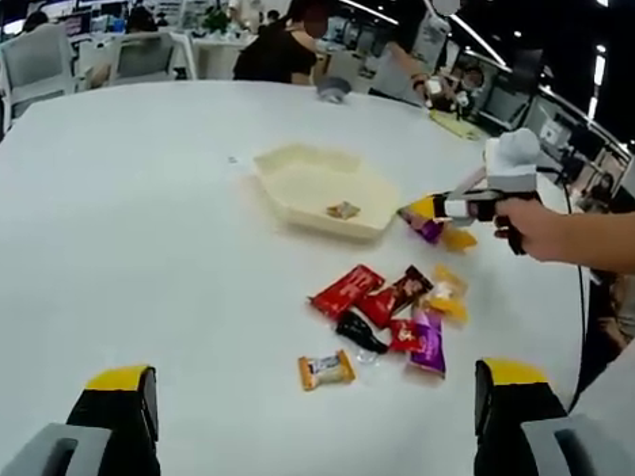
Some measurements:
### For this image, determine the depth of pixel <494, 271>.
15.2 inches

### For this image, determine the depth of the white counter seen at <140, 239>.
10.2 inches

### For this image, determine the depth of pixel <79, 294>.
7.4 inches

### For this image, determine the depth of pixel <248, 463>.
5.7 inches

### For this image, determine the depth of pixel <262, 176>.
14.3 inches

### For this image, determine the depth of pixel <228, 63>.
90.5 inches

